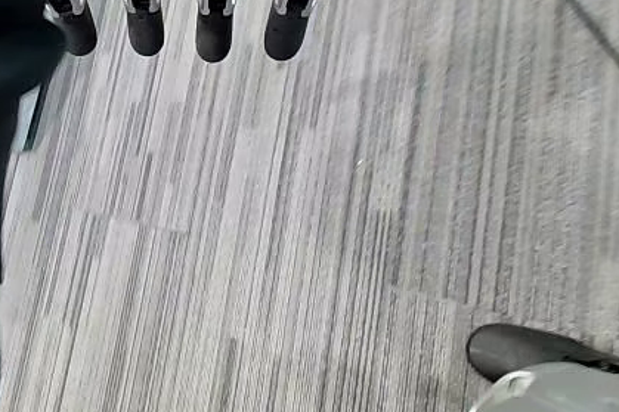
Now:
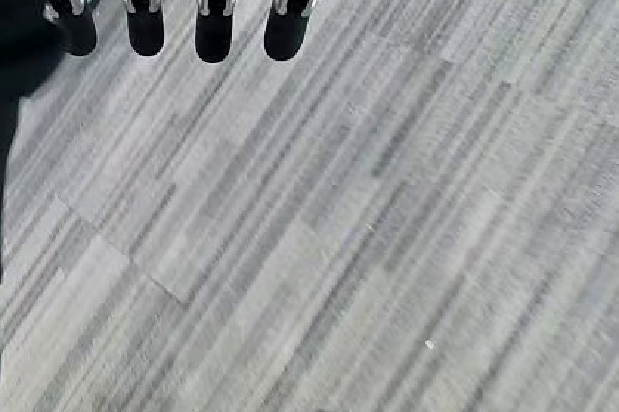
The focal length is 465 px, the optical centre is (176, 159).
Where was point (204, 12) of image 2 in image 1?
on the gripper
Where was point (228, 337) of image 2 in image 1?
[226, 242]
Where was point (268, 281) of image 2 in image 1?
[238, 185]
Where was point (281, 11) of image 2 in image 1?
on the gripper
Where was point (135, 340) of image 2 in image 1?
[163, 282]
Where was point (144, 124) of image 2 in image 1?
[114, 121]
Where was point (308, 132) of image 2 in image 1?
[225, 62]
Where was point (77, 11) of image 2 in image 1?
on the gripper
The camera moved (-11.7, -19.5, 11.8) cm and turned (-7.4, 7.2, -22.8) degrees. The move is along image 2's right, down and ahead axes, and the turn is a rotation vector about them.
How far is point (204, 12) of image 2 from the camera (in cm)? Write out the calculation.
Same point in image 1: it moves with the camera, so can't triangulate
Depth by eye: about 18.0 cm
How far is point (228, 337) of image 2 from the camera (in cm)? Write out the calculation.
Same point in image 1: (226, 242)
Lens distortion: small
Without the rotation = (226, 242) rotated by (7.4, -7.2, 22.8) degrees = (145, 184)
Shift in y = 184 - 337 = -153 px
Pixels from centre = 184 - 159 = 25 px
Depth = (focal length * move down - pixels from centre * move ahead) / shift = (465 * (-19.5) - 25 * 11.8) / (-153) = (-9067.5 - 295) / (-153) = -9362.5 / (-153) = 61.2 cm
